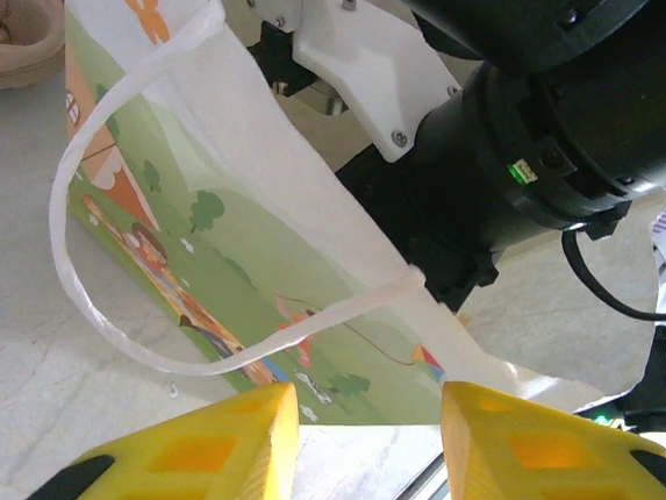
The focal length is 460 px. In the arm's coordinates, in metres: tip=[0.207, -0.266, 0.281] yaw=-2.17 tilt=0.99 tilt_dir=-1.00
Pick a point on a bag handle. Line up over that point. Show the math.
Bag handle: at (207, 22)
Spot straight below the gripper: (169, 430)
Error right in the image ≈ -0.044 m (as if seen from straight overhead; perspective puts the point's pixel right of the landing spot)
Error up in the image ≈ 0.082 m
Image right, in the arm's axes = (cos(yaw), sin(yaw)) = (cos(-2.17), sin(-2.17)) = (-0.564, -0.826)
Image up, in the arm's axes = (-sin(yaw), cos(yaw)) = (0.826, -0.564)
Move = error right × image right + error up × image up = -0.044 × (-0.564, -0.826) + 0.082 × (0.826, -0.564) = (0.093, -0.010) m
Goal = tip + move = (0.207, -0.266) + (0.093, -0.010) = (0.300, -0.276) m
Distance to move = √(0.093² + (-0.010)²) = 0.094 m
Lined up to begin with (within 0.02 m)? 0.094 ≥ 0.02, so no
